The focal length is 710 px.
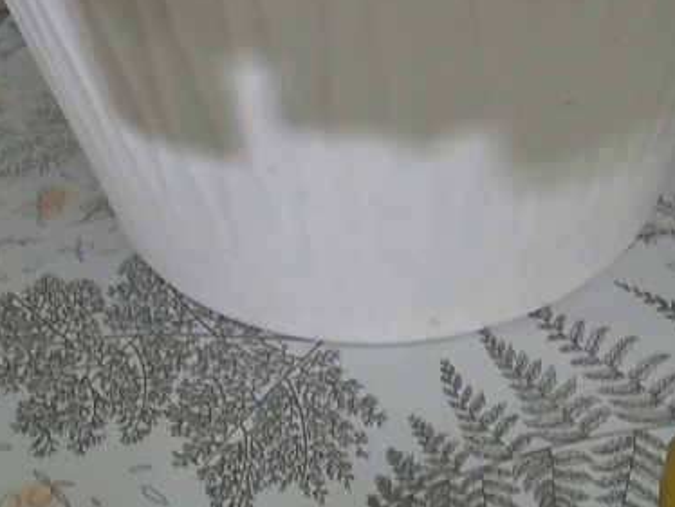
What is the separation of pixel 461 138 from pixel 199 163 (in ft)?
0.205

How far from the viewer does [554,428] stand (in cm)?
19.8

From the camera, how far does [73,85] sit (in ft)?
0.568

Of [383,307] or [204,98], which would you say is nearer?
[204,98]

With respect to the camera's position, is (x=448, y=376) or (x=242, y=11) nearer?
(x=242, y=11)

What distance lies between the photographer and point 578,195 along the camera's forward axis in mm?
184

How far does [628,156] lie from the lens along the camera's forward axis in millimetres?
184

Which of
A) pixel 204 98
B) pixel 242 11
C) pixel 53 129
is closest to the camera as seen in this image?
pixel 242 11

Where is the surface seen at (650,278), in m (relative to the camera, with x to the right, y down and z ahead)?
(0.099, 0.008, 0.230)

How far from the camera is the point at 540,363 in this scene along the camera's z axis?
8.35 inches

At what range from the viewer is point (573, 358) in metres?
0.212

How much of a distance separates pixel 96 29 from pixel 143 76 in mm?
14

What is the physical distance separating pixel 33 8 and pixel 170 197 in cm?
5.8

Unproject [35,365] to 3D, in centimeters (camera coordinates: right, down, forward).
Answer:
(-9.9, 3.7, 22.5)

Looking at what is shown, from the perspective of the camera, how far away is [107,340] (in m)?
0.230

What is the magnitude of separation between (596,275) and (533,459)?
0.070 metres

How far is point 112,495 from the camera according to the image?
0.193 meters

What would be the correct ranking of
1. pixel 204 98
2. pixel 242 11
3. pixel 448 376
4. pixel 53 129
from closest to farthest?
pixel 242 11 < pixel 204 98 < pixel 448 376 < pixel 53 129

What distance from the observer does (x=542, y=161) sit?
164 millimetres

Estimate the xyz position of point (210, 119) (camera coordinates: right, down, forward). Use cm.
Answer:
(-2.8, -3.0, 15.4)

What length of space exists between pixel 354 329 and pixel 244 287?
0.114 feet

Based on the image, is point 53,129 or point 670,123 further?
point 53,129
